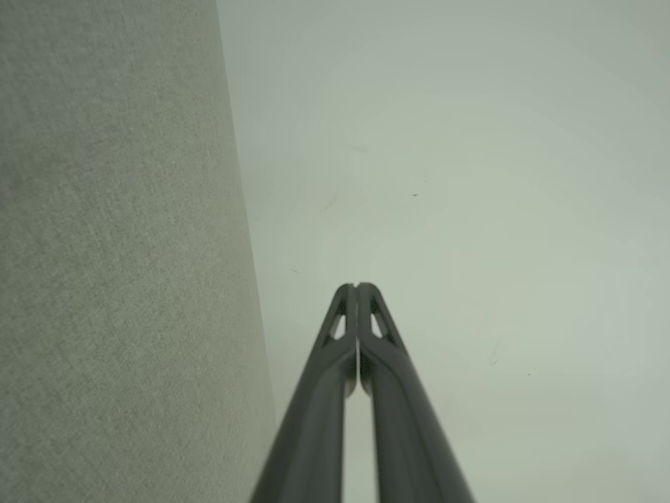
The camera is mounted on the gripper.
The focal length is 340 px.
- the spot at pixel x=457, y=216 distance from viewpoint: 63.9 centimetres
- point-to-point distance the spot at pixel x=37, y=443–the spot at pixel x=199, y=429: 13.3 centimetres
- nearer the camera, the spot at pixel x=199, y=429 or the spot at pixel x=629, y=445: the spot at pixel x=199, y=429
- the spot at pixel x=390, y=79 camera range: 54.0 centimetres
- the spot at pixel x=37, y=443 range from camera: 13.2 centimetres
